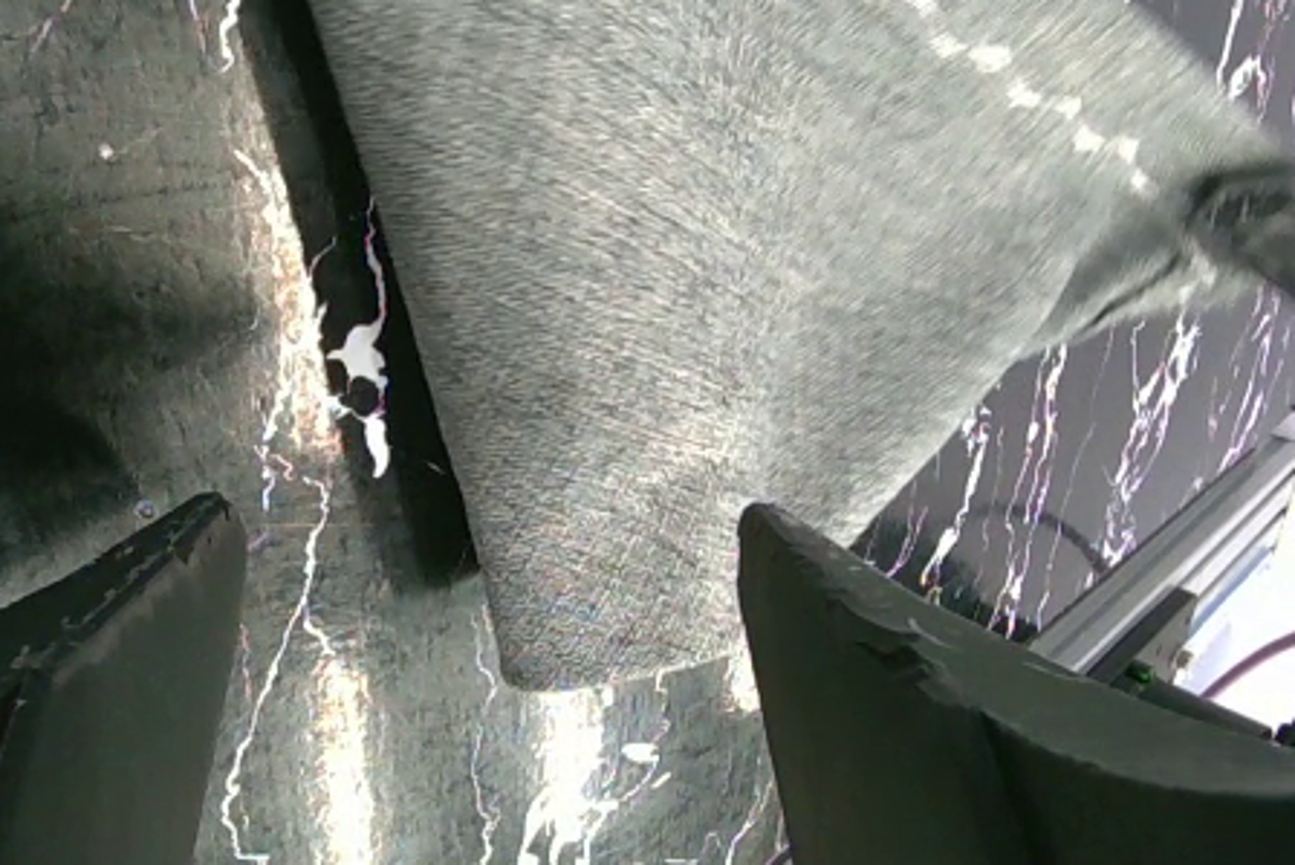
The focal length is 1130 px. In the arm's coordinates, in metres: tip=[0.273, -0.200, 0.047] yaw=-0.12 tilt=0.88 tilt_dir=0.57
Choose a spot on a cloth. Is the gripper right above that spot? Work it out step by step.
Cloth: at (770, 114)
Spot straight below the gripper: (330, 444)
Gap right in the image ~ 0.071 m
Gap up in the image ~ 0.049 m
Image right, in the arm's axes = (cos(yaw), sin(yaw)) = (cos(-0.12), sin(-0.12)) = (0.993, -0.120)
Image up, in the arm's axes = (-sin(yaw), cos(yaw)) = (0.120, 0.993)
Move = gap right * image right + gap up * image up = 0.071 * (0.993, -0.120) + 0.049 * (0.120, 0.993) = (0.076, 0.040) m
Goal = tip + move = (0.273, -0.200) + (0.076, 0.040) = (0.349, -0.160) m
Distance to move = sqrt(0.076**2 + 0.040**2) = 0.086 m
Lined up (within 0.02 m)? 0.086 >= 0.02, so no
